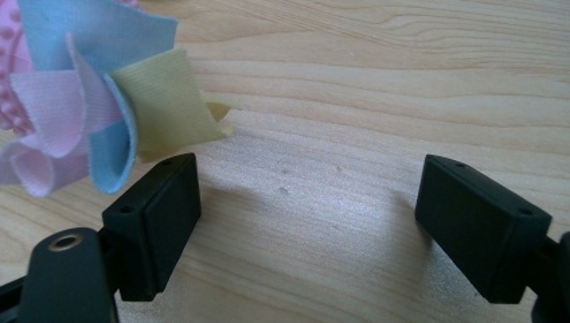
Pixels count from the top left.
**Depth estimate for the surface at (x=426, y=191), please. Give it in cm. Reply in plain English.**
In camera coordinates, the surface at (x=426, y=191) has a depth of 8.6cm.

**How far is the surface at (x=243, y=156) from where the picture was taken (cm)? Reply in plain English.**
The camera sees the surface at (x=243, y=156) at a depth of 11.2cm.

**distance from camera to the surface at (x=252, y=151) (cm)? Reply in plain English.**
The camera is separated from the surface at (x=252, y=151) by 11.3cm.

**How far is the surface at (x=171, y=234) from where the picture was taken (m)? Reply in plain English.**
The range from the camera to the surface at (x=171, y=234) is 0.072m.

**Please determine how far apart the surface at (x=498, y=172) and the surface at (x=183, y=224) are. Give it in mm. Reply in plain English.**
A straight line from the surface at (x=498, y=172) to the surface at (x=183, y=224) would be 113mm long.

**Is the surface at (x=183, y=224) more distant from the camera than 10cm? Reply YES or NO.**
NO.

